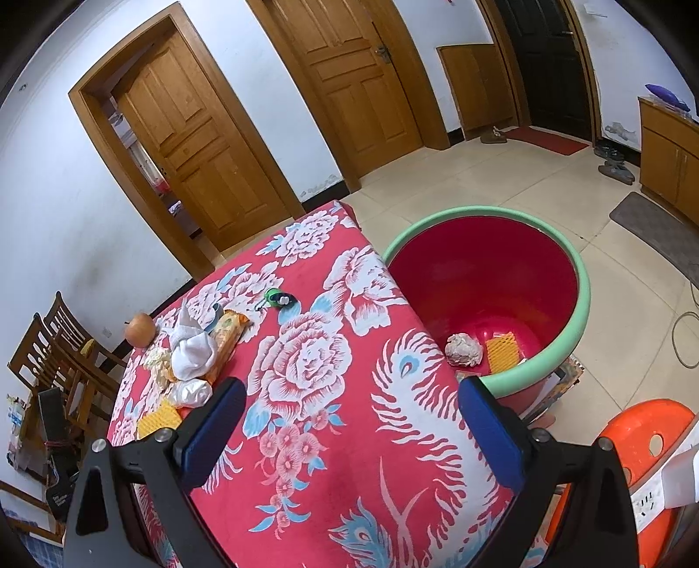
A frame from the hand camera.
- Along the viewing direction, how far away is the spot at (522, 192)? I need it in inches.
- 44.6 in
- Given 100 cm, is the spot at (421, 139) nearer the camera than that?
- no
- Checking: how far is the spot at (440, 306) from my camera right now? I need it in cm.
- 42.2 cm
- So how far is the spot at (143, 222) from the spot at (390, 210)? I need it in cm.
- 166.3 cm
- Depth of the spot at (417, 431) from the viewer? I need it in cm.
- 15.8 cm
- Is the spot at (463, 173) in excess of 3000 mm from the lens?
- no
